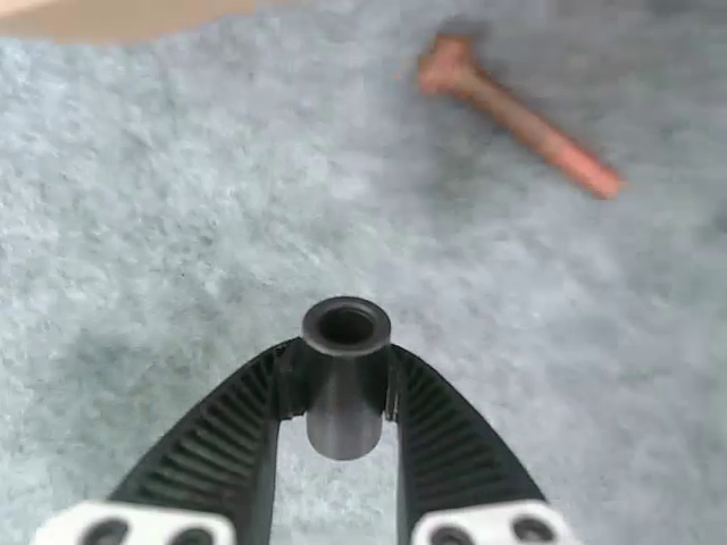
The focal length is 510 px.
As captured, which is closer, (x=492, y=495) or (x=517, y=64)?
(x=492, y=495)

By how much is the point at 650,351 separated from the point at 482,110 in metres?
0.113

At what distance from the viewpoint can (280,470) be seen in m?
0.219

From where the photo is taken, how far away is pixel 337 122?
0.164m

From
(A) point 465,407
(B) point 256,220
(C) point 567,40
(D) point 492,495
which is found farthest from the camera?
(B) point 256,220

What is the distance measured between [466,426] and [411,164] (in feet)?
0.314

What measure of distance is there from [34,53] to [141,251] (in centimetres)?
6.9

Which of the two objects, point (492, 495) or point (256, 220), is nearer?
point (492, 495)

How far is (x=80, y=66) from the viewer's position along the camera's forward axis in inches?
6.27

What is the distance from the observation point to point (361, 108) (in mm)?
162

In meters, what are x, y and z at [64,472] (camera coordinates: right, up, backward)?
(-0.135, -0.087, -0.222)

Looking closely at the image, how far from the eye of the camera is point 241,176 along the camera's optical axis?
172mm

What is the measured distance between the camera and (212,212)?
0.177 m

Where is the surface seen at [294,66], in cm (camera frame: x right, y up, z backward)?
(-2.5, 6.4, -15.8)

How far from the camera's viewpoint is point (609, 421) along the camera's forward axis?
206 millimetres

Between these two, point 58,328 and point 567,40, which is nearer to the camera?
point 567,40

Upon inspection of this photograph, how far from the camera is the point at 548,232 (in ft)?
0.579

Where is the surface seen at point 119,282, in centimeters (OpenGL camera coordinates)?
(-9.3, -0.3, -18.7)

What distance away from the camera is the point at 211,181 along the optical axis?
0.565 ft

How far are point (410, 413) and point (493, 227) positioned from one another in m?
0.090

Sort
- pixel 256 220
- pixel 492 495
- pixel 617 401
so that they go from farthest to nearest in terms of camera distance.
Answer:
pixel 617 401, pixel 256 220, pixel 492 495

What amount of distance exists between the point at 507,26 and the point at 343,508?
19.9cm

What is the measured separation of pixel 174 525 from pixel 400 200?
12.2cm
